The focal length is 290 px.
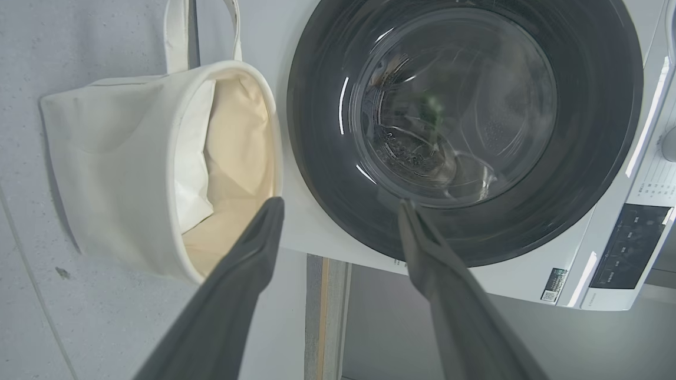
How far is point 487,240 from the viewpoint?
433 mm

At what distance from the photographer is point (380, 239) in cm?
47.2

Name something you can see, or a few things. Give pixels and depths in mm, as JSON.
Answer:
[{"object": "door", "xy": [593, 117], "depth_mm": 361}]

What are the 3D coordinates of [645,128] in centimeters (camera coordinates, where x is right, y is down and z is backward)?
(42.7, -8.4, -36.4)

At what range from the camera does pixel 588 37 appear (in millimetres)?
335

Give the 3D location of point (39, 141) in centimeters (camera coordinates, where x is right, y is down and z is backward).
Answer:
(-33.4, -5.4, -31.8)

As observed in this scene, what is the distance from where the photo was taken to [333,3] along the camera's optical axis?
367 mm

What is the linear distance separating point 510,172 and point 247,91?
15.76 inches

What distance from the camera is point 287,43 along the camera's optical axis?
41.5cm

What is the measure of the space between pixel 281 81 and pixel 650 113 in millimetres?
525

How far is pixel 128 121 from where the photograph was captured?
0.273m

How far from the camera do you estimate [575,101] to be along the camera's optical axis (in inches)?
14.48

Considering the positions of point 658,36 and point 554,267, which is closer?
point 658,36

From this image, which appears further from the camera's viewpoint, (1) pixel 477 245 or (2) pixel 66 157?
(1) pixel 477 245

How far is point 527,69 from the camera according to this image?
1.256 ft

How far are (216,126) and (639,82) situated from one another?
1.858 ft

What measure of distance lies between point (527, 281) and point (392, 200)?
26.2 cm
